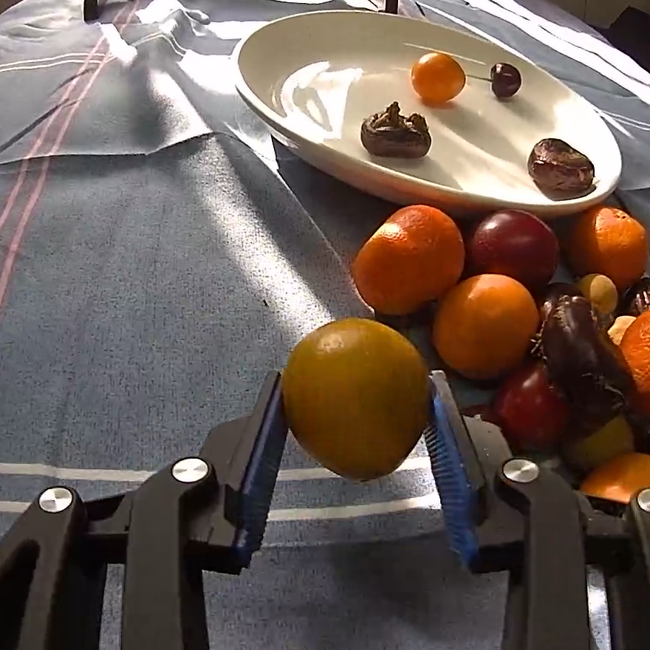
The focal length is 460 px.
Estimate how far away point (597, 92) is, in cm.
44.8
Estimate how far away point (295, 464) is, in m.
0.131
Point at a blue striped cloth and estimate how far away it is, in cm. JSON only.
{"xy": [62, 247], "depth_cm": 16.7}
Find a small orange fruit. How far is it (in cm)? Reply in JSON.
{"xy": [438, 77], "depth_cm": 28.0}
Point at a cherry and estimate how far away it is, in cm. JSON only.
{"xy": [504, 80], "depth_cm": 31.7}
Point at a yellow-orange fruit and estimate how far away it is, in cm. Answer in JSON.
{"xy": [354, 395], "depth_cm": 9.8}
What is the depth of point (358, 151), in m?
0.238
